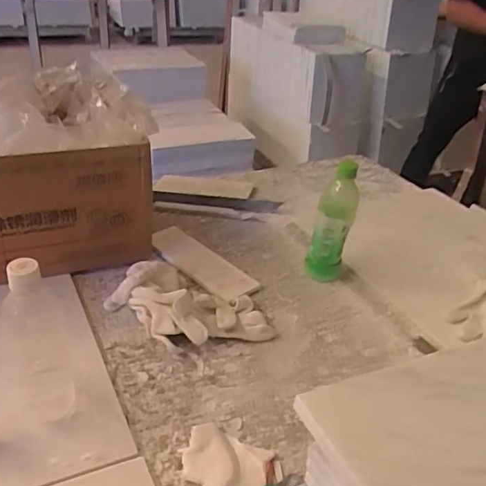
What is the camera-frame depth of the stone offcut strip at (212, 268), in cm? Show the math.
Edges: (154, 232), (247, 295)
Actual size parallel to the image plane ≈ 20.3 cm
Size in the image = sqrt((247 - 154)^2 + (295 - 232)^2) = 112 px
Focal length ≈ 520 px
Distance = focal length * actual size / size in the image = 520 * 20.3 / 112 = 94.2 cm
